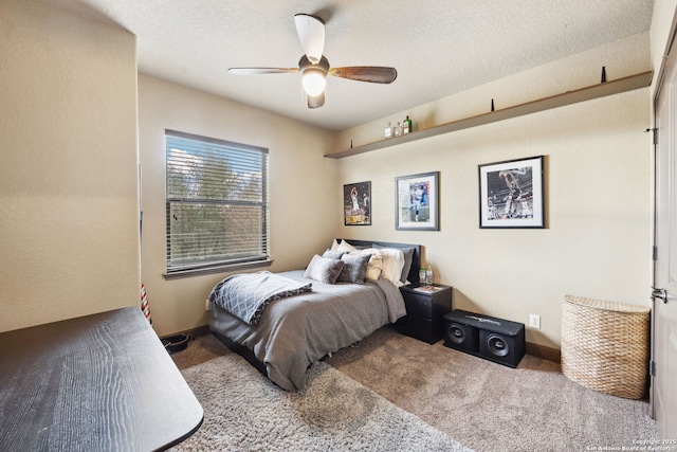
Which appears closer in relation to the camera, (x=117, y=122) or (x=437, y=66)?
(x=117, y=122)

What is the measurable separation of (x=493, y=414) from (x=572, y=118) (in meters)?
2.45

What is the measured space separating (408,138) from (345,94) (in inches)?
35.3

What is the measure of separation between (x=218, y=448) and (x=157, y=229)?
210 centimetres

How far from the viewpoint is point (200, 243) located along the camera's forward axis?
3.16 meters

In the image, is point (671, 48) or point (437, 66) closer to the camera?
point (671, 48)

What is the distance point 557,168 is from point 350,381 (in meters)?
2.56

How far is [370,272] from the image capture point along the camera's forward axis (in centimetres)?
318

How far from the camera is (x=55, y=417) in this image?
73 centimetres

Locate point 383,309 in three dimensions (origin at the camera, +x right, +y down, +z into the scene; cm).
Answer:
(46, 86, 290)

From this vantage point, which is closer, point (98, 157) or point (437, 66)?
point (98, 157)

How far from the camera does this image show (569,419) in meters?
1.80

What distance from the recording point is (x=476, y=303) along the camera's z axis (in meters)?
3.03

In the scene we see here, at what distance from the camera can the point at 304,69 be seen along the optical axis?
2012 millimetres

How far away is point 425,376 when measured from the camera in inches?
92.0

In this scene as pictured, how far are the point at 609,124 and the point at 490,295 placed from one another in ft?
5.84

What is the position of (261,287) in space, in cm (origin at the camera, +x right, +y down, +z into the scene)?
(-72, 57, 263)

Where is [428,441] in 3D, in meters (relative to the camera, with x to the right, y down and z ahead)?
(0.53, 1.26, 1.64)

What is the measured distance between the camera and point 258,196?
3627 mm

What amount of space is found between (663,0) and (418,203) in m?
2.32

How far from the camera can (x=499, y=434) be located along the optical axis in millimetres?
1698

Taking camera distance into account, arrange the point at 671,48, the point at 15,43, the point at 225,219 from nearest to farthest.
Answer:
the point at 671,48 → the point at 15,43 → the point at 225,219

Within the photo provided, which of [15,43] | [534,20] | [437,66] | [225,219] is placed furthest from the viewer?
[225,219]
